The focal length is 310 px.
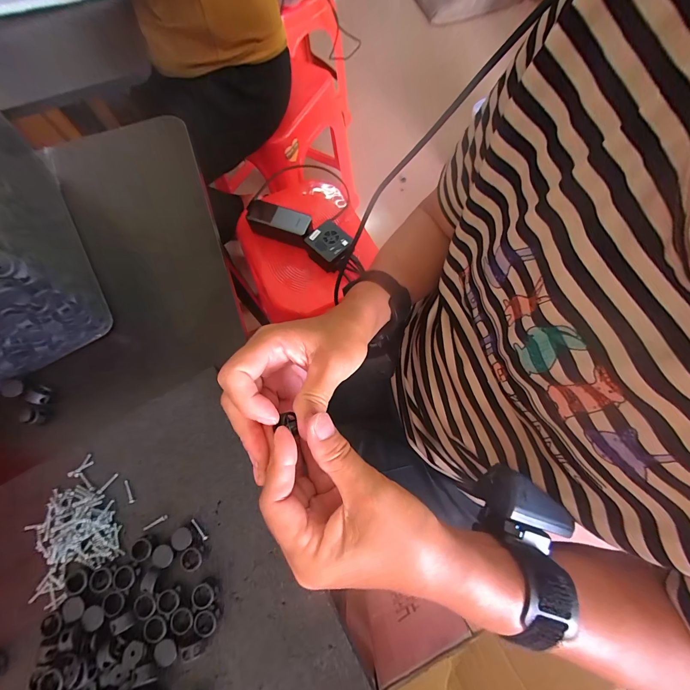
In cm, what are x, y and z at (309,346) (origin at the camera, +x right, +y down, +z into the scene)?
(-2.5, 0.1, 22.0)

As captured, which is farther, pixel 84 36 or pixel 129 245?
pixel 84 36

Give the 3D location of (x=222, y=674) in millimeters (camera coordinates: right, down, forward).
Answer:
(-92, 248, 237)

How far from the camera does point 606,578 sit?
0.23 metres

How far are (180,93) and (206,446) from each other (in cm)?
60.4

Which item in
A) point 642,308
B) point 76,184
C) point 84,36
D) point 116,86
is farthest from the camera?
point 84,36

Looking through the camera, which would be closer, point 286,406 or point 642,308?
point 642,308

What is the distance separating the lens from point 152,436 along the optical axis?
0.28 metres

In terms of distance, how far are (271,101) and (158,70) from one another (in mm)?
219

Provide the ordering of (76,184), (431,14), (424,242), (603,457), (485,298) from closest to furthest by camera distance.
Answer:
1. (603,457)
2. (485,298)
3. (424,242)
4. (76,184)
5. (431,14)

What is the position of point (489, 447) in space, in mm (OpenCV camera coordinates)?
(130, 93, 283)

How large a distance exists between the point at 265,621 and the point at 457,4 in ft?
8.34

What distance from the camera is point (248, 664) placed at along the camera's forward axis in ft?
0.78

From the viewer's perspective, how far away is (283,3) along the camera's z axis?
0.96 m

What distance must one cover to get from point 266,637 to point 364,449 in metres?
0.21

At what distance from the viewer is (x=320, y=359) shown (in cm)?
21.6

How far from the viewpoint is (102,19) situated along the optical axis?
0.50 metres

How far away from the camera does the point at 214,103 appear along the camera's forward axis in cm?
59.7

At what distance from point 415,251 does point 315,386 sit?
0.688 feet

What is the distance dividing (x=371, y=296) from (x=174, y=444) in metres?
0.22

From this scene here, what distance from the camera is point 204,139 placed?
649 millimetres

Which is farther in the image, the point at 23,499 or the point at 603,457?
the point at 23,499

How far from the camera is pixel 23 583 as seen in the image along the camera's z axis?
9.92 inches
